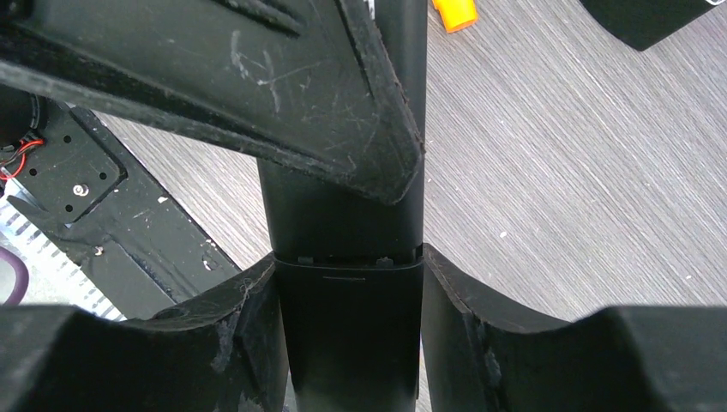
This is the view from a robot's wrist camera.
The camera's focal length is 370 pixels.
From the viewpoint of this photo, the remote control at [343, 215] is 9.8 centimetres away.
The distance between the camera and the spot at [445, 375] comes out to 9.1 centimetres.
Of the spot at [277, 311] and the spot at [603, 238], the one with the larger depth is the spot at [603, 238].
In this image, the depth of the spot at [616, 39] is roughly 30.5 centimetres.
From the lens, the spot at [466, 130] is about 31.2 centimetres away.
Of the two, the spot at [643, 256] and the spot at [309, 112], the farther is the spot at [643, 256].
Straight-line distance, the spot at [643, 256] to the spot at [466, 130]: 19.5 centimetres.
